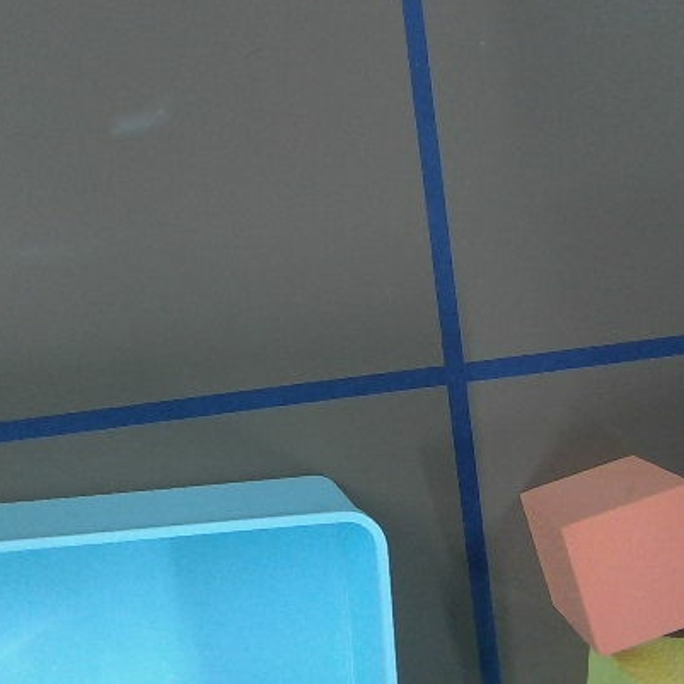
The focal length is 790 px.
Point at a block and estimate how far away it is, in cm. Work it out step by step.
Location: (618, 529)
Edges: (597, 468), (654, 638)
Span in the image = √((654 − 597)² + (638 − 468)²) = 179 px
Actual span ≈ 8.0 cm
Distance from the camera = focal length × actual span / span in the image = 790 × 8.0 / 179 = 35.3 cm
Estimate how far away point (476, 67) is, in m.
0.404
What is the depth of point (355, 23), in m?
0.400
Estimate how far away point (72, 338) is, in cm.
39.3
